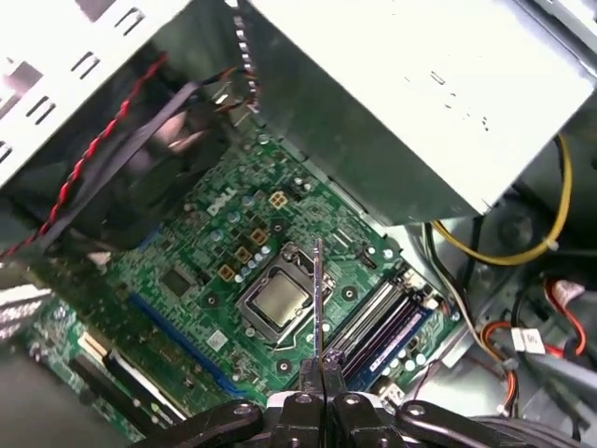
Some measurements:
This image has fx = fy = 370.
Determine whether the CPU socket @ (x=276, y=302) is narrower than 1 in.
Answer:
No.
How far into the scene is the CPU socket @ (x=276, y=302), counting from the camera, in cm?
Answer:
27.9 cm.
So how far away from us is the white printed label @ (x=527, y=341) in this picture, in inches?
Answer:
8.6 in.
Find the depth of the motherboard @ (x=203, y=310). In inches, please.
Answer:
11.2 in.
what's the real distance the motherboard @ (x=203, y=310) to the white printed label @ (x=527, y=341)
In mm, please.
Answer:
219 mm.
